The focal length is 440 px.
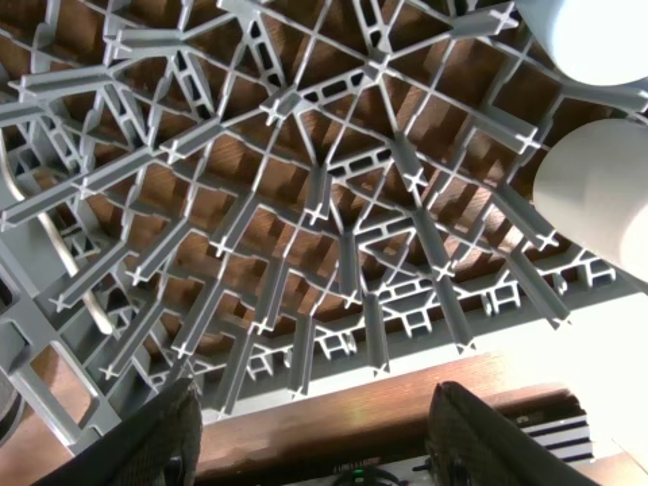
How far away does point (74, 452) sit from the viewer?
291mm

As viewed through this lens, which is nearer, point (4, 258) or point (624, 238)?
point (624, 238)

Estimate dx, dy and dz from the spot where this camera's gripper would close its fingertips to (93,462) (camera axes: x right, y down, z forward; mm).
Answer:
(-29, -5, -36)

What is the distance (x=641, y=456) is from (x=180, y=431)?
1.613 ft

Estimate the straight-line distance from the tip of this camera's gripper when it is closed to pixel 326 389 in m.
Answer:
0.265

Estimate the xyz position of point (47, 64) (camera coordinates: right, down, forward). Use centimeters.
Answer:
(-17.5, -11.3, 27.2)

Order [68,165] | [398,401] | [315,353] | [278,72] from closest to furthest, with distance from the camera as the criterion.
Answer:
[278,72] → [68,165] → [315,353] → [398,401]

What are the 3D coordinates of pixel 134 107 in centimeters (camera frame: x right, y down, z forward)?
(-12.2, -8.7, 27.9)

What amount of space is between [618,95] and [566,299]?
0.521ft

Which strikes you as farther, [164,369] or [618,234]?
[164,369]

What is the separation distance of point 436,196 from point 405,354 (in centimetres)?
12.3

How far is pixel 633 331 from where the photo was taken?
35.2 centimetres

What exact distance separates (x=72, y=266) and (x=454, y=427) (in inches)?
12.42

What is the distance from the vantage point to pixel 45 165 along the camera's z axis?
0.968 feet

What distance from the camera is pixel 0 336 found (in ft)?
0.873

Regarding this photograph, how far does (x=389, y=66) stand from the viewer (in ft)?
0.864

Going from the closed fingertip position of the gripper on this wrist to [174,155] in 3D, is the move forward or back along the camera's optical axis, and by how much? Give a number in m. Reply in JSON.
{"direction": "forward", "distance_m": 0.118}

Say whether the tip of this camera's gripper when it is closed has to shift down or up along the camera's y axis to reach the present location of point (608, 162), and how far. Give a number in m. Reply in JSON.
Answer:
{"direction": "up", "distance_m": 0.076}

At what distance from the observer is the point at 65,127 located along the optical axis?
283 millimetres

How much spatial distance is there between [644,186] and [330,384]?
0.244 meters

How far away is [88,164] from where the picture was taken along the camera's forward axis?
297 mm

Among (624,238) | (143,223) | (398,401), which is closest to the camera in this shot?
(624,238)

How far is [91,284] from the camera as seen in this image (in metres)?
0.272

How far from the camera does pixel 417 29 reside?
25.8 centimetres

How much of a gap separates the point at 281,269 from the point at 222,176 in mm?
78

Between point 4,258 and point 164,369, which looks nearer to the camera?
point 4,258

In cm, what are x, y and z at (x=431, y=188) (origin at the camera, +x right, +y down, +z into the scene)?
(7.3, -3.7, 29.9)
